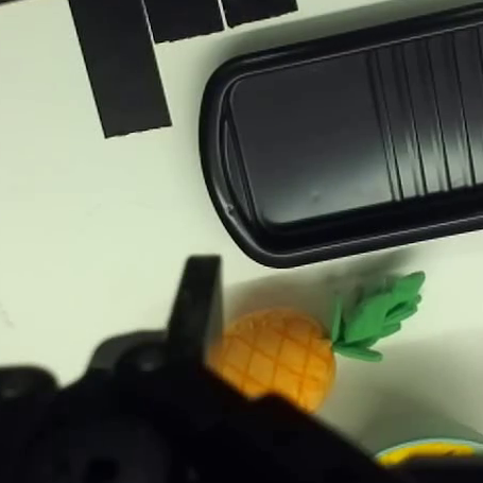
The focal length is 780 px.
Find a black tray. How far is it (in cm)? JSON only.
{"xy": [310, 132], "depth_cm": 55.1}
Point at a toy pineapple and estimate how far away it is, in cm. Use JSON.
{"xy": [277, 357], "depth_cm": 53.4}
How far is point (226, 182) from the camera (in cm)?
55.3
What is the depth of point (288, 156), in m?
0.56
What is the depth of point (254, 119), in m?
0.55
